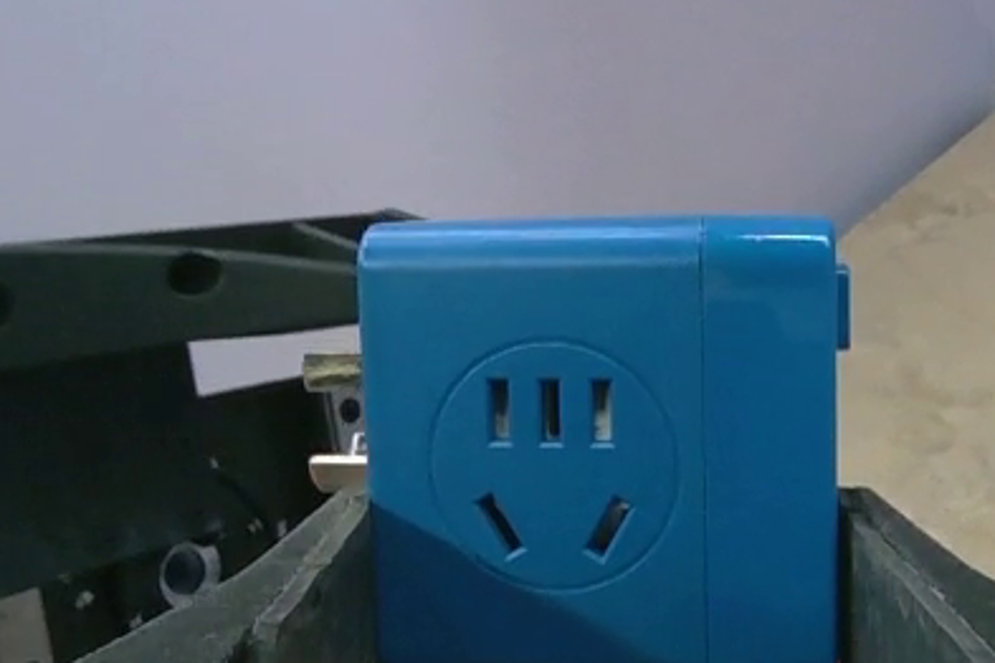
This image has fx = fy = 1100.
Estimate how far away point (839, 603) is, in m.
0.125
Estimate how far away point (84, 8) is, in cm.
56.0
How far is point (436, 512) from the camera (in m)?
0.132
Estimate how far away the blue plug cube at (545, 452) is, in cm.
13.2
